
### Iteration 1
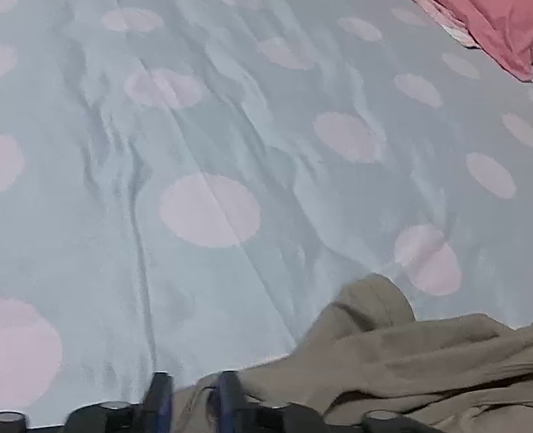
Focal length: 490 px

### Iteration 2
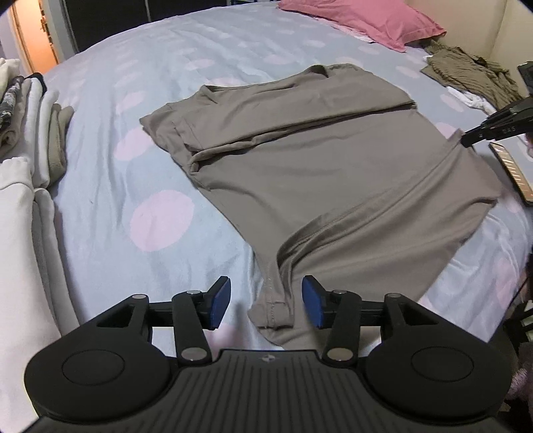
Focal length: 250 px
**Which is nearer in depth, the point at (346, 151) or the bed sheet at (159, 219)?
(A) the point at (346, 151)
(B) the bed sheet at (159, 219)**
(B) the bed sheet at (159, 219)

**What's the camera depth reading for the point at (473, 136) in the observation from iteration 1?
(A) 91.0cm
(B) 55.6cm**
(B) 55.6cm

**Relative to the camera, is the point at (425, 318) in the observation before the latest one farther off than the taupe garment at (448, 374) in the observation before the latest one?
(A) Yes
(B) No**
(A) Yes

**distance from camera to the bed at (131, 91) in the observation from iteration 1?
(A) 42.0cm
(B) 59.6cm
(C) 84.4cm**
(A) 42.0cm

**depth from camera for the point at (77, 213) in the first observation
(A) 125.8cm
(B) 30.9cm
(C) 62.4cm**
(B) 30.9cm

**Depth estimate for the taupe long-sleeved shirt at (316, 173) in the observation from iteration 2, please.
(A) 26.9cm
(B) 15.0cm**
(A) 26.9cm

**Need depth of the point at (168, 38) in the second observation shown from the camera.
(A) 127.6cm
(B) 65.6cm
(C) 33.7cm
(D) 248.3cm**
(B) 65.6cm

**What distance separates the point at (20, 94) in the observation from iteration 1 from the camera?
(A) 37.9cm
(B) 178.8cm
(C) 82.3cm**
(A) 37.9cm

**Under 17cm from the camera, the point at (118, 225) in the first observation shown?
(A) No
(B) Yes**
(A) No

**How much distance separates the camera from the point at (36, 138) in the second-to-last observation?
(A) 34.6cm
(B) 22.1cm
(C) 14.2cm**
(A) 34.6cm

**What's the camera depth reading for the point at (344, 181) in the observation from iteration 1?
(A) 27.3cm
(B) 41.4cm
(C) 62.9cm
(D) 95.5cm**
(B) 41.4cm

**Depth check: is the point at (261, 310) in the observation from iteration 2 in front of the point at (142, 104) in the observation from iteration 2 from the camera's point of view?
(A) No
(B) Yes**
(B) Yes

